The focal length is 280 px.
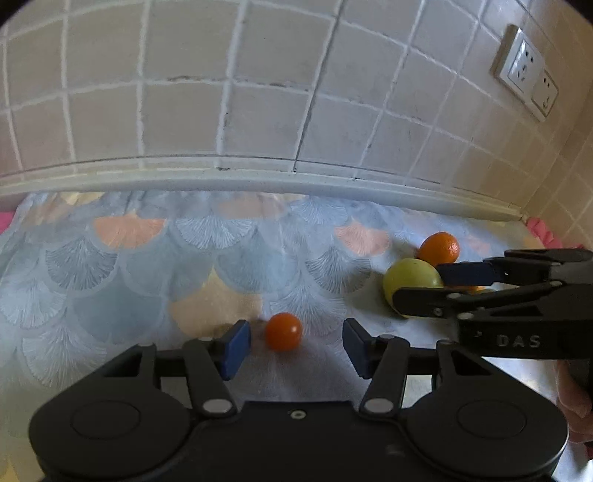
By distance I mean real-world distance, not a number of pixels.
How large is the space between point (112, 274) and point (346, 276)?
6.60 inches

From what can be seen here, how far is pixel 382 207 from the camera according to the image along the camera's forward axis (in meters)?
0.29

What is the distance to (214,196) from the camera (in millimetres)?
224

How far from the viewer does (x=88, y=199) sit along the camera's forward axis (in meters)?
0.18

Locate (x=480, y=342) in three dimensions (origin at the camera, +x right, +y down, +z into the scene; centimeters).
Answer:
(8.3, 3.8, 10.3)

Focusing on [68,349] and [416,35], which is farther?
[416,35]

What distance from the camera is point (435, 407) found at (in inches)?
2.17

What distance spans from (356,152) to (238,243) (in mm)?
161

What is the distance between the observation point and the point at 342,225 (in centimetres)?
24.6

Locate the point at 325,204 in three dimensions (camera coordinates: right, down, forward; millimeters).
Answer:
(25, -53, 260)

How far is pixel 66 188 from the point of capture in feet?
0.59

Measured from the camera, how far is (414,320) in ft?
0.66

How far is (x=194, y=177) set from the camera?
0.748 feet

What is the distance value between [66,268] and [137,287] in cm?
5.5

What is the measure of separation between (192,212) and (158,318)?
3.62 inches

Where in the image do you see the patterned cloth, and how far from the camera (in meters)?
(156, 282), 0.155 meters

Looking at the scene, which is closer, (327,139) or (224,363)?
(224,363)

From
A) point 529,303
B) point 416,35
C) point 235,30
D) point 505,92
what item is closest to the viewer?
point 529,303
